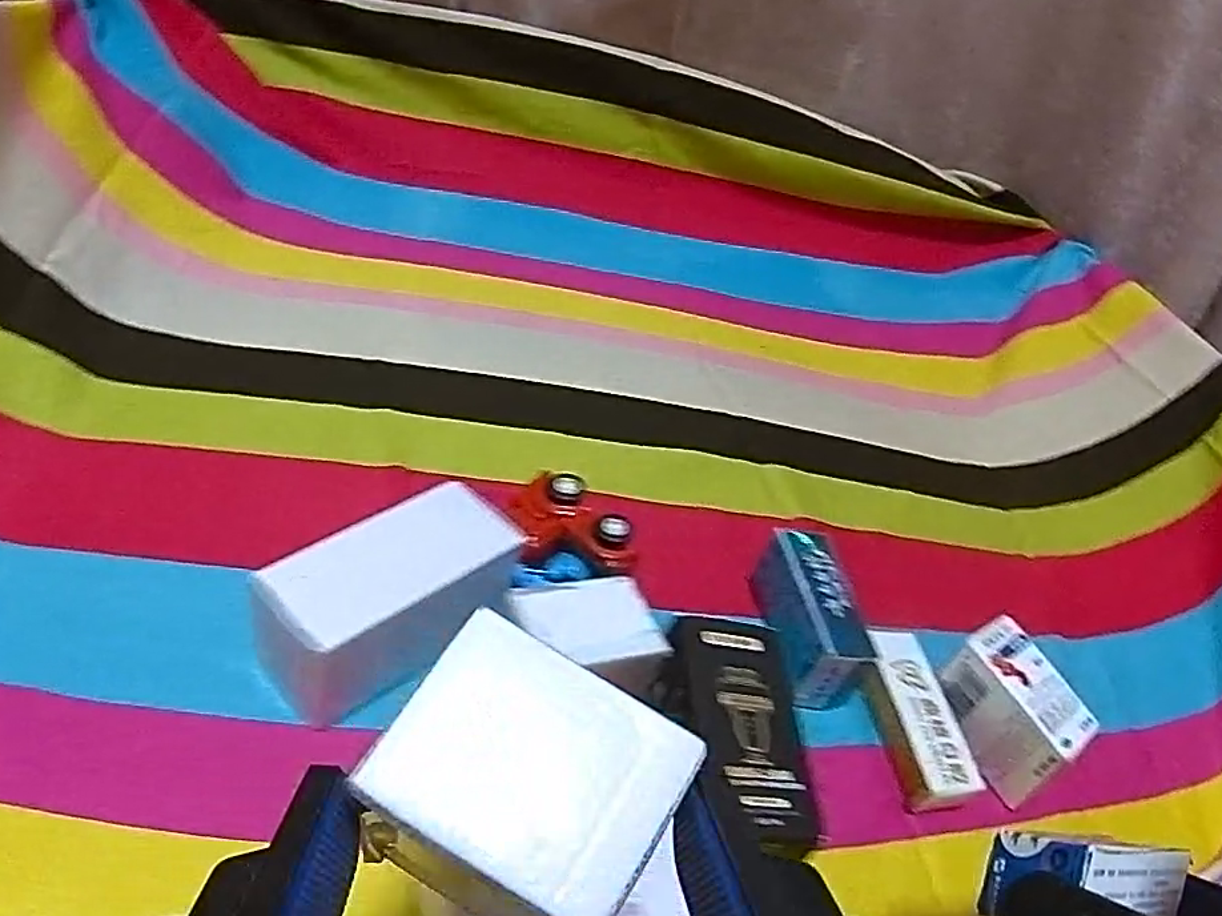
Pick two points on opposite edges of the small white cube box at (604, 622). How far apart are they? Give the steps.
Real size ≈ 4.4 cm
Opposite edges: (545, 588), (666, 657)
Size in pixels = √((666 − 545)² + (657 − 588)²) = 139 px
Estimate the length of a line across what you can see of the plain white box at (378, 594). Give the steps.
Real size ≈ 9.1 cm
Opposite edges: (266, 665), (502, 516)
Size in pixels = √((502 − 266)² + (665 − 516)²) = 279 px
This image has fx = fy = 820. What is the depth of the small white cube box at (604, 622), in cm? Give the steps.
Distance = focal length × real size ÷ size in pixels = 820 × 4.4 ÷ 139 = 26.0 cm
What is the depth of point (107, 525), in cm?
28.8
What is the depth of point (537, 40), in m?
0.54
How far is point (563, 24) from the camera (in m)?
0.54
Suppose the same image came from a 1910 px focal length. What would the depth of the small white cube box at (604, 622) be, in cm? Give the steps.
Distance = focal length × real size ÷ size in pixels = 1910 × 4.4 ÷ 139 = 60.5 cm
